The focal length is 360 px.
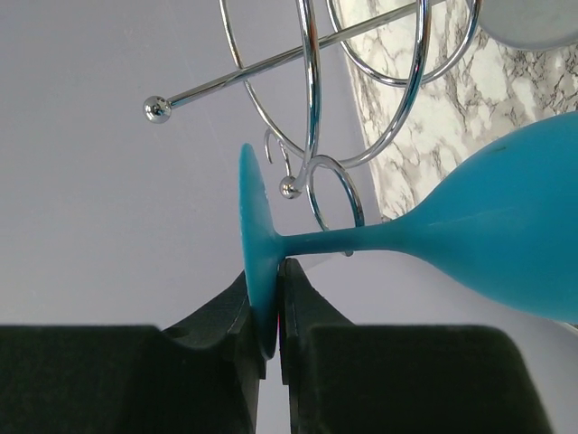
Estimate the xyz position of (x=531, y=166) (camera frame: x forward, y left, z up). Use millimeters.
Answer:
(117, -80, 18)

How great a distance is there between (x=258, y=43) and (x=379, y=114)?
0.682 feet

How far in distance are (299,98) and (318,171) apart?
5.10 inches

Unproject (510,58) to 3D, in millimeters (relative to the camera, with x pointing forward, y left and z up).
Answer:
(320, -200, 149)

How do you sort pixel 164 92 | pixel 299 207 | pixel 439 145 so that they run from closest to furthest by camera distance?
pixel 439 145 < pixel 164 92 < pixel 299 207

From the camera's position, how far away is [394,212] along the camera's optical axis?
0.640 meters

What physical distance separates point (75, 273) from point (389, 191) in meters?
0.521

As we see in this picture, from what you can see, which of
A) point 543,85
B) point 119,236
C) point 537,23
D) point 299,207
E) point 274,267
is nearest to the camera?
point 274,267

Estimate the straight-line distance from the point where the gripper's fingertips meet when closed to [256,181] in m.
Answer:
0.043

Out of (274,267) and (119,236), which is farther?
(119,236)

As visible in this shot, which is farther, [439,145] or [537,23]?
[439,145]

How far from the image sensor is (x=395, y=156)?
558mm

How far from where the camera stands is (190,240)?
0.578m

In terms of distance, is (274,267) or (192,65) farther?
(192,65)

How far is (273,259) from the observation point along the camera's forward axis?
0.118 m

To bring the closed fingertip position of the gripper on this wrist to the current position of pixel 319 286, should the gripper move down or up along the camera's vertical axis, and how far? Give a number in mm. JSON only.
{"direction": "down", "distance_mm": 99}

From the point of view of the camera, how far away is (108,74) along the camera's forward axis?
452 mm

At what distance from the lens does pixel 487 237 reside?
120 millimetres

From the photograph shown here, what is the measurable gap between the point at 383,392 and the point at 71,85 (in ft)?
1.750

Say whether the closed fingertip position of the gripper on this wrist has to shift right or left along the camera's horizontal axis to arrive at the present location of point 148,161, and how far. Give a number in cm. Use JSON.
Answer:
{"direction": "left", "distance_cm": 20.1}

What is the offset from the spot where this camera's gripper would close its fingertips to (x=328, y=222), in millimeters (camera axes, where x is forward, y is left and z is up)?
(526, -76, 16)

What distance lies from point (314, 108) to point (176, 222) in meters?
0.465

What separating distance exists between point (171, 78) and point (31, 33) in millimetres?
158

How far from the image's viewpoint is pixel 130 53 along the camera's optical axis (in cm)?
45.3

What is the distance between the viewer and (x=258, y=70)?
0.636 ft

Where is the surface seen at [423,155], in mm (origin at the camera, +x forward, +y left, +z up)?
(493, -183, 93)

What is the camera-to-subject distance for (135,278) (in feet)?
1.850
